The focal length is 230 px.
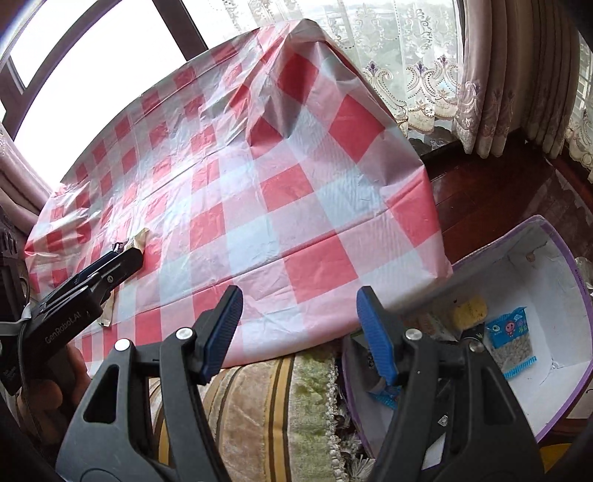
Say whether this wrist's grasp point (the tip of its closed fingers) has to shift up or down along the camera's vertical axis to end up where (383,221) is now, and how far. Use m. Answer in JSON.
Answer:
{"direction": "up", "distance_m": 0.045}

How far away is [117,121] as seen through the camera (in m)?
0.43

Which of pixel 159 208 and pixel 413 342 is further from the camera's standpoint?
pixel 159 208

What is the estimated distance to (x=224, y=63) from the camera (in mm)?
405

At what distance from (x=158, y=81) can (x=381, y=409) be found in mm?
816

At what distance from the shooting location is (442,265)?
0.545ft

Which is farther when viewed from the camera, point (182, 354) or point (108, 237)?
point (108, 237)

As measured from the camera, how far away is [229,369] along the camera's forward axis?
16.7 cm

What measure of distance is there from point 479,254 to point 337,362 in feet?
0.59

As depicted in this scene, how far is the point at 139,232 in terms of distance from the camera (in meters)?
0.30

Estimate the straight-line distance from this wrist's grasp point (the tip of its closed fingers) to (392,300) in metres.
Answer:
0.08

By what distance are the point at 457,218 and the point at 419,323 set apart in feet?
2.69

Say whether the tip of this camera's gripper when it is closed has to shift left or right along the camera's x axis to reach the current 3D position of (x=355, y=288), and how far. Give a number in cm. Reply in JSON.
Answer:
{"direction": "right", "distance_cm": 4.5}

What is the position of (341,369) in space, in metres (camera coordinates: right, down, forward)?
(0.037, 0.124, 0.174)

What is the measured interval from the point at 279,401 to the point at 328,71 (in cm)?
31.6

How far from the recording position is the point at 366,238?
202mm

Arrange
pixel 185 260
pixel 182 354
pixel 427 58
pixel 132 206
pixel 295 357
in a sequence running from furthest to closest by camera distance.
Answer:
pixel 427 58 → pixel 132 206 → pixel 185 260 → pixel 295 357 → pixel 182 354

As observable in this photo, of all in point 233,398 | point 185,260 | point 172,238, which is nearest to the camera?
point 233,398

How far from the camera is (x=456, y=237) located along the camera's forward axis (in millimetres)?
786

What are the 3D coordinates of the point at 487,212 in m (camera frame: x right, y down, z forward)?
(0.852, -0.083, 0.776)

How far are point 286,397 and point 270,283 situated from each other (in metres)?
0.10

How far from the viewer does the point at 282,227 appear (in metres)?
0.24

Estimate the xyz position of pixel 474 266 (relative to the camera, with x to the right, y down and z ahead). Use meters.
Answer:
(0.211, 0.044, 0.215)

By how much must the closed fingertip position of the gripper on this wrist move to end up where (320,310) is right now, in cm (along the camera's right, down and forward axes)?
(1.5, 2.9, 5.1)

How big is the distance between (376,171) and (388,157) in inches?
0.83

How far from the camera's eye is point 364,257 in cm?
19.4

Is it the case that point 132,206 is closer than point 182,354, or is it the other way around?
point 182,354
